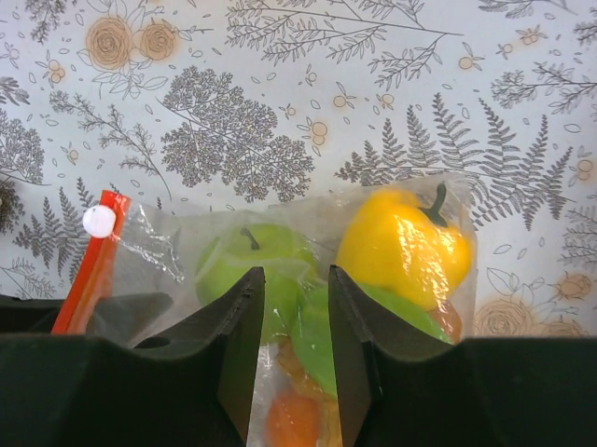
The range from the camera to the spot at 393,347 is 7.0cm.
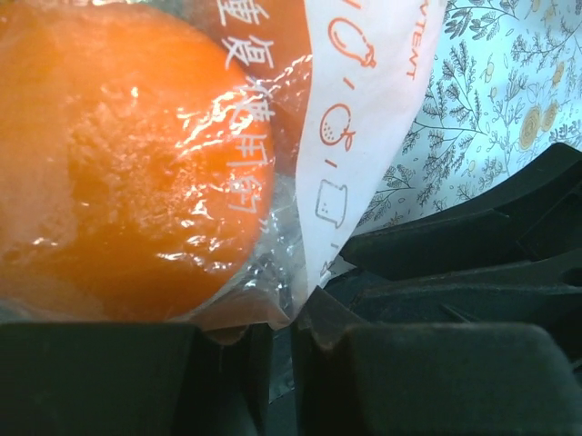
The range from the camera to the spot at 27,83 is 6.3cm.
